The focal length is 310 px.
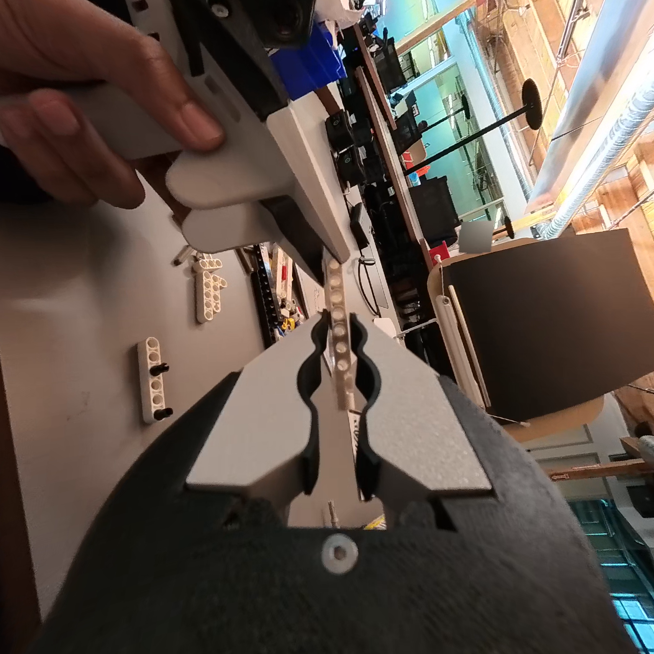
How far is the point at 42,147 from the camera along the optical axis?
0.13m

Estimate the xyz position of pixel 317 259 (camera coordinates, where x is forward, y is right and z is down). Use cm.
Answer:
(17.2, -0.4, -3.7)

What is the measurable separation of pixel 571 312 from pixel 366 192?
212.0 cm

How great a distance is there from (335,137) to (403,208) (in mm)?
1245

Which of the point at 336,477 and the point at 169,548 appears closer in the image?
the point at 169,548

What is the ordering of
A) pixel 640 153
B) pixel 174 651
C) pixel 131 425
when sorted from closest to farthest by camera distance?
1. pixel 174 651
2. pixel 131 425
3. pixel 640 153

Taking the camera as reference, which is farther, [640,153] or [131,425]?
[640,153]

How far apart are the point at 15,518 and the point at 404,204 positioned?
200.4cm

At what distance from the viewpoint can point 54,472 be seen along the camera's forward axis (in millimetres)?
130

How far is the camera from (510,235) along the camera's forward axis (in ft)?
15.49

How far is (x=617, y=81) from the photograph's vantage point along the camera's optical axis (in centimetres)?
302.0

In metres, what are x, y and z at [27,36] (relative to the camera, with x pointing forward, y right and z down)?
(0.112, -0.099, -0.096)

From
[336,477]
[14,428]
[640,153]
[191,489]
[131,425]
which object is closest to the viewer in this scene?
[191,489]

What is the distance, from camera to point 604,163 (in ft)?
11.12

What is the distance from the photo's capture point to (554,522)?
5.4 cm

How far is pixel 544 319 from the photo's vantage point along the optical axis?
1.716 ft

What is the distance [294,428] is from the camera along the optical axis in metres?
0.08

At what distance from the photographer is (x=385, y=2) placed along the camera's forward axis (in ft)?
15.88

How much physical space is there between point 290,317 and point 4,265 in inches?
8.23

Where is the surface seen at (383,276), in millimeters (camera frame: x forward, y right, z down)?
(810, 151, -130)

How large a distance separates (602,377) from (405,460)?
2.118 ft

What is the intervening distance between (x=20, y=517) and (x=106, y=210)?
0.16 m

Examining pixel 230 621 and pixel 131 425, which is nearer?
pixel 230 621
